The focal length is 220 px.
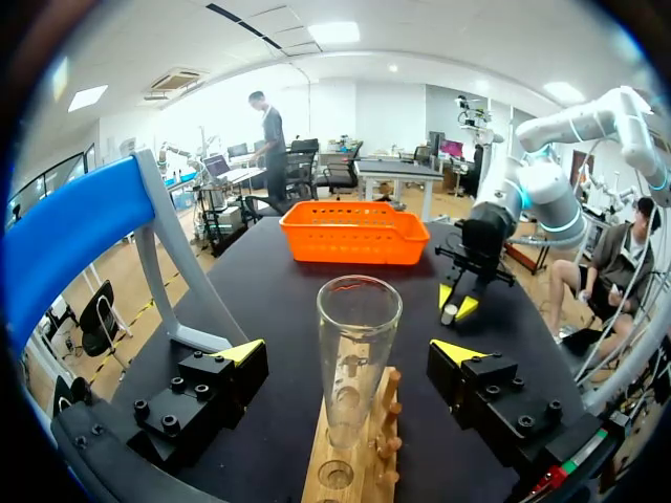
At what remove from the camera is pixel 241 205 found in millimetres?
2347

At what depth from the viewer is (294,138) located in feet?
14.542

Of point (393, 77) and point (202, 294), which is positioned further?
point (393, 77)

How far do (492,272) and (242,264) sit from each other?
0.481 m

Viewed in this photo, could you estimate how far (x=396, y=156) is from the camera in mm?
3295

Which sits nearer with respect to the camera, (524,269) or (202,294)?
(202,294)

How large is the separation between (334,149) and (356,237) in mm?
3838

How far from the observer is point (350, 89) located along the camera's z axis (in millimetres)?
3821

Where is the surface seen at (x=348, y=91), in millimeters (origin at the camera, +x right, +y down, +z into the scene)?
(54, -3755, 3846)

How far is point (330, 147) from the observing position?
3723 mm

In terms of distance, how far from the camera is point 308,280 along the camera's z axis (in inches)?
16.03

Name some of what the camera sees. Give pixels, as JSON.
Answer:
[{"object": "clear glass test tube", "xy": [359, 347]}]

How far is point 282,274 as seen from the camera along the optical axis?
42.5 centimetres

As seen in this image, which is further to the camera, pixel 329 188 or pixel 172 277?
pixel 329 188

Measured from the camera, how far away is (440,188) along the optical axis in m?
4.383

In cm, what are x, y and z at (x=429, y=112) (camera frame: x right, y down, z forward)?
(191.8, -345.5, 403.0)

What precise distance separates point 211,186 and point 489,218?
1.941 metres

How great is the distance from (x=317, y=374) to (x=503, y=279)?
30.2cm
